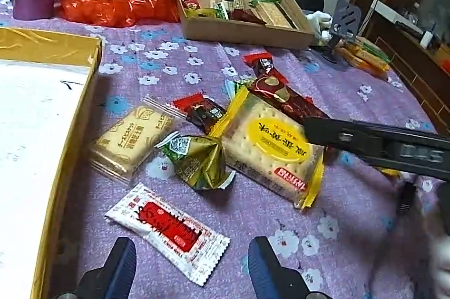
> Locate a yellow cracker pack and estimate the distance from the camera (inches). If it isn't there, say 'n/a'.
[272, 146], 9.2 in
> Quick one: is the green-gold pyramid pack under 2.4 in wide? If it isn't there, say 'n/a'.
yes
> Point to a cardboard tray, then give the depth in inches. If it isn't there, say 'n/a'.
[244, 32], 14.7 in
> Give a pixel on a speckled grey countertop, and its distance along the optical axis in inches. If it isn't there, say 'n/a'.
n/a
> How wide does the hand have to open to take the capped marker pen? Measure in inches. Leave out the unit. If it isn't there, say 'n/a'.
n/a
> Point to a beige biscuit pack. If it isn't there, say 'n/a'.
[130, 140]
